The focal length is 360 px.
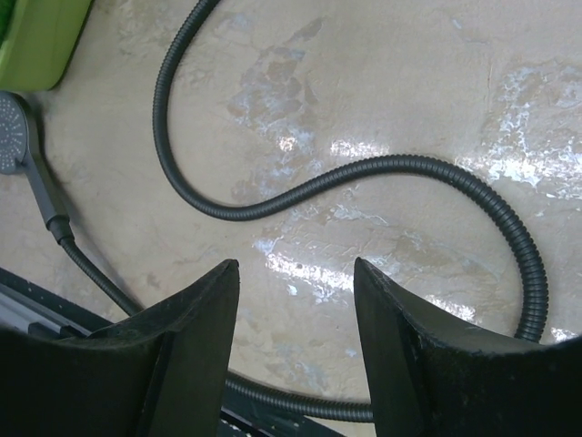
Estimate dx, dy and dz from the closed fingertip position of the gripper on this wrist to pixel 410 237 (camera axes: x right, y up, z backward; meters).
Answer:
(0.084, 0.008, -0.114)

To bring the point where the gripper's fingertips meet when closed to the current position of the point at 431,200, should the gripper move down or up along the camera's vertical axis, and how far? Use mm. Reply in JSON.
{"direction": "up", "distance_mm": 35}

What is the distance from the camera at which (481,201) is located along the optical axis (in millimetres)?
230

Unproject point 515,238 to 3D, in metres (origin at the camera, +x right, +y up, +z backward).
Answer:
(0.134, -0.009, -0.220)

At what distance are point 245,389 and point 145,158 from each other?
0.27 meters

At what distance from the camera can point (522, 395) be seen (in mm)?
42

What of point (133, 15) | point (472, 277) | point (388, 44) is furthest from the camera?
point (133, 15)

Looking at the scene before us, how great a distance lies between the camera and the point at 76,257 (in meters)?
0.43

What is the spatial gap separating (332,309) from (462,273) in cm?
10.5

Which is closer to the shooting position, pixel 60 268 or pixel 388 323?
pixel 388 323

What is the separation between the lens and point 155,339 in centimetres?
7.0

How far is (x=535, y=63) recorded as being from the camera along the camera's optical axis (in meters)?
0.22

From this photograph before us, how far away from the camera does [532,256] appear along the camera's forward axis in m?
0.22

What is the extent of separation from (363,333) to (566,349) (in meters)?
0.09

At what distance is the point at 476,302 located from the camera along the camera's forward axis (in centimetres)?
24.3

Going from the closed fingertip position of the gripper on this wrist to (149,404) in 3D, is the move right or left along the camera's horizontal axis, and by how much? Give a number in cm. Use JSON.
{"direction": "left", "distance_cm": 2.5}

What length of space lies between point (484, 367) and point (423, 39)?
26.7 cm

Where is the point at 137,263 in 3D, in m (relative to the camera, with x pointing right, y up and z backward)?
(-0.187, -0.046, -0.416)

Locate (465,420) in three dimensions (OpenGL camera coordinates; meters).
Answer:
(0.027, -0.031, -0.056)

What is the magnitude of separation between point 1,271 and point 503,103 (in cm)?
74.5

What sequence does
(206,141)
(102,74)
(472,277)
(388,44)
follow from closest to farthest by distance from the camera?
1. (472,277)
2. (388,44)
3. (206,141)
4. (102,74)

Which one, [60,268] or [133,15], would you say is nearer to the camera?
[133,15]

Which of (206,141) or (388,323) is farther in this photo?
(206,141)

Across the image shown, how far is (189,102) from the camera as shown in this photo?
0.37m

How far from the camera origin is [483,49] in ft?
0.78

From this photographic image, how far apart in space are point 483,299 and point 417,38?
0.19 meters

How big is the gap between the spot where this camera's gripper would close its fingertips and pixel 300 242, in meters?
0.16
